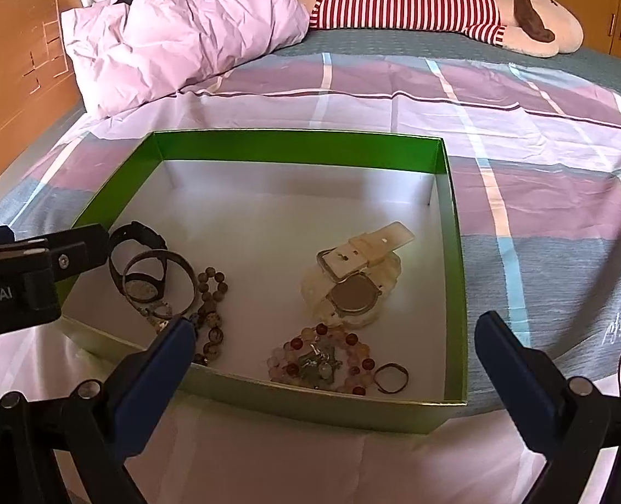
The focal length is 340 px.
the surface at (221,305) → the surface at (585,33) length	59.1 in
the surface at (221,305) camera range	10.0 in
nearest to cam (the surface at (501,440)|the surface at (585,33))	The surface at (501,440)
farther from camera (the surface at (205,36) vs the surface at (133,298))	The surface at (205,36)
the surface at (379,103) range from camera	17.9 in
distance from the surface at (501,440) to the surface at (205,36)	28.2 in
